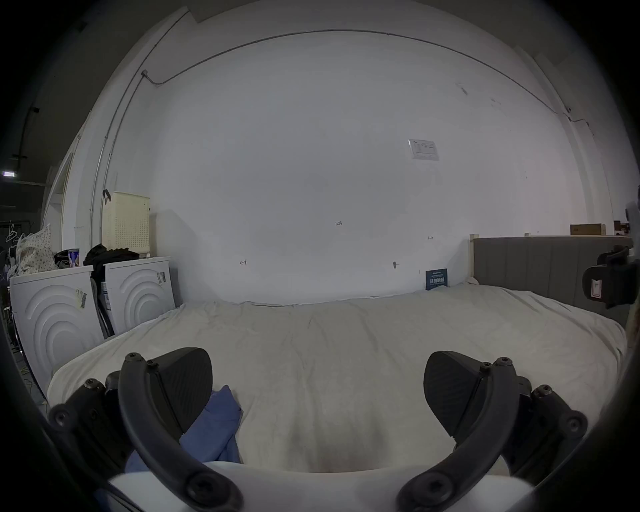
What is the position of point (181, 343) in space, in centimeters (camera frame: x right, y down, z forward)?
(-51.6, 32.2, 53.5)

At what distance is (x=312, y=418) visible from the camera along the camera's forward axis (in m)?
0.276

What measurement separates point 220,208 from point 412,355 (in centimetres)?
136.7

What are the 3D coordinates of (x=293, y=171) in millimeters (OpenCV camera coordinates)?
(-174, -562, 1154)

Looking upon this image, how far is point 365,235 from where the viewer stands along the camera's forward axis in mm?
1155

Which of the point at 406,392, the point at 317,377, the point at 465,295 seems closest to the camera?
the point at 406,392

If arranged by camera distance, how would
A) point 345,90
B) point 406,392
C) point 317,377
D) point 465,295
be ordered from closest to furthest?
1. point 406,392
2. point 317,377
3. point 465,295
4. point 345,90

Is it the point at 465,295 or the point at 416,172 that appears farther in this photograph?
the point at 416,172

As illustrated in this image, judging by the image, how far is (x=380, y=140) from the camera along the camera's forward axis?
1110mm

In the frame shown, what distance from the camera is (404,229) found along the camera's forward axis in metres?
1.140

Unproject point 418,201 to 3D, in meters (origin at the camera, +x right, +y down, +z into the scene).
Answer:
(0.652, -0.368, 1.124)

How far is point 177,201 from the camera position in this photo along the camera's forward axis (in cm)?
121.5

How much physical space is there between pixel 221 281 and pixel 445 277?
1570mm

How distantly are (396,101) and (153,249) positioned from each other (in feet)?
7.770

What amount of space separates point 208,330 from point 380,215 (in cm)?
113.0

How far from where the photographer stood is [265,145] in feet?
3.778

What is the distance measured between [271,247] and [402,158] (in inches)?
42.10

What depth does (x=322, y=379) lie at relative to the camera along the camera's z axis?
0.399m

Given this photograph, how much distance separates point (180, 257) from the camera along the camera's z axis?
4.060 feet

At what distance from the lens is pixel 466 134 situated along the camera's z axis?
105.4 cm

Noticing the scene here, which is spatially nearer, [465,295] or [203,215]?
[465,295]

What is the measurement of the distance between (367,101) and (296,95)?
0.545 meters
